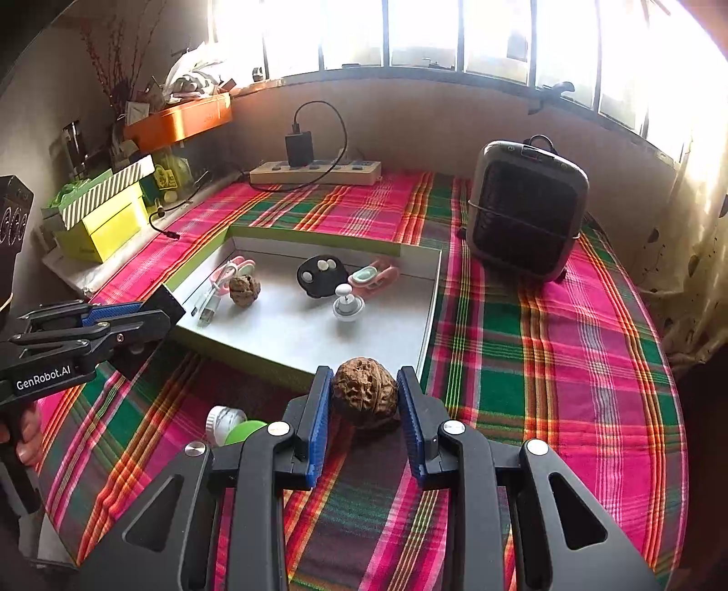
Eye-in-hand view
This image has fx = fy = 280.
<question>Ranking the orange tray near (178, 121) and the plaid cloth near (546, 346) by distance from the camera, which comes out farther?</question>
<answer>orange tray</answer>
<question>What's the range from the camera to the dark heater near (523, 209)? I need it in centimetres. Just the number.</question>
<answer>22.0</answer>
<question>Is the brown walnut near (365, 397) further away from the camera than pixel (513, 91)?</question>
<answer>No</answer>
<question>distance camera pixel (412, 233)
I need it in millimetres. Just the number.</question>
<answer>333</answer>
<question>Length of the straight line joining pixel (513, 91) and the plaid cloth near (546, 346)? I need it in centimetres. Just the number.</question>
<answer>46.2</answer>
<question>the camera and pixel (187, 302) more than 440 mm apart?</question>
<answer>No</answer>
